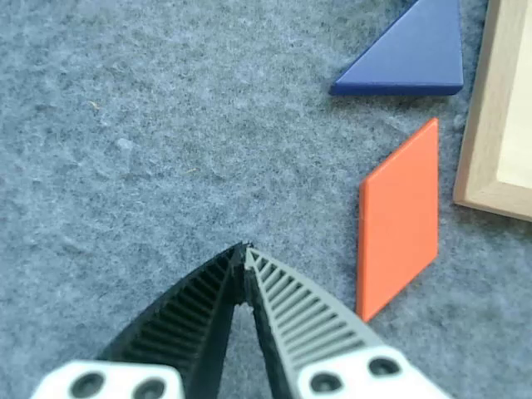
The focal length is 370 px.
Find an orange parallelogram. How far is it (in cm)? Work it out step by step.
Pixel: (399, 220)
Endpoints: (359, 218), (438, 220)
Span in pixels = √((438 − 359)² + (220 − 218)²) = 79 px
True span ≈ 2.6 cm
Depth = focal length × true span ÷ span in pixels = 370 × 2.6 ÷ 79 = 12.2 cm
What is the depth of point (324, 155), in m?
0.137
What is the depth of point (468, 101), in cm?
14.0
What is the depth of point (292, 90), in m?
0.139
